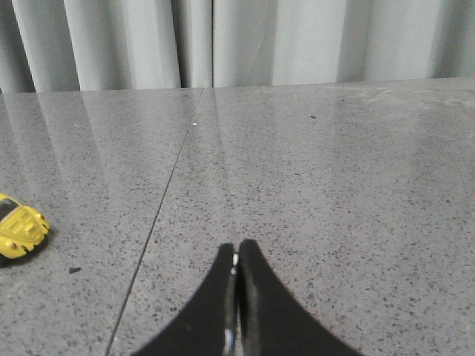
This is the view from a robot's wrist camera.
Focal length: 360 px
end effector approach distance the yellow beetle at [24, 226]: 12 centimetres.
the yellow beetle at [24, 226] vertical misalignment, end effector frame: Down by 6 centimetres.
